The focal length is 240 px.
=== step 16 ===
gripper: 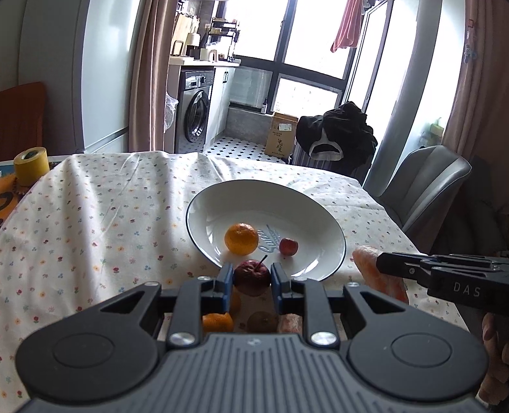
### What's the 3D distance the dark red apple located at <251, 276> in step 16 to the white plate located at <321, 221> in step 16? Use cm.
approx 23.8 cm

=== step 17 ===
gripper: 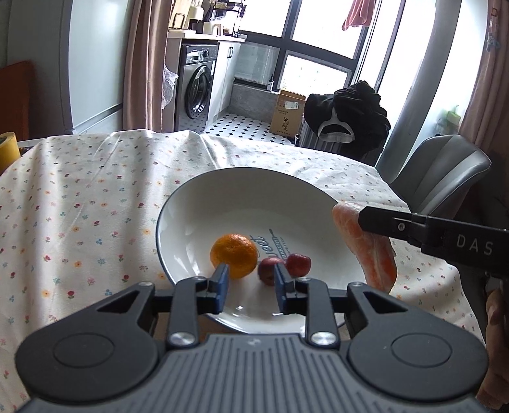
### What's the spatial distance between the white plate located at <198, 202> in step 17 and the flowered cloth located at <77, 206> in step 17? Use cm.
That's roughly 15.2 cm.

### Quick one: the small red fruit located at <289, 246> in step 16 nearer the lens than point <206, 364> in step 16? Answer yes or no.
No

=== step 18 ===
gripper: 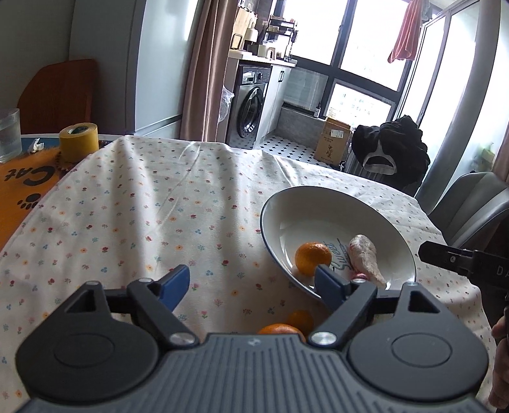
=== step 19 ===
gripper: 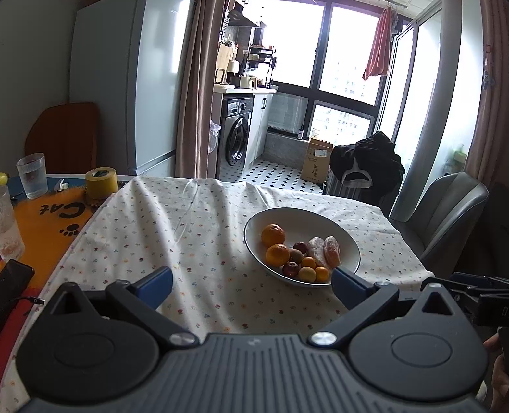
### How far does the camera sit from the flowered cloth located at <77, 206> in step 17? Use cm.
Roughly 23.1 cm from the viewpoint.

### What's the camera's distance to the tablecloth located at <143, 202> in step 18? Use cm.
Estimated at 28.0 cm.

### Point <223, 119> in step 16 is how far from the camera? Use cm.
That's 261.6 cm.

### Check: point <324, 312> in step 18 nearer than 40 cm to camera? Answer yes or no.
Yes

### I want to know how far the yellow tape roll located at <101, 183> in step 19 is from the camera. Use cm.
Maybe 46.2 cm.

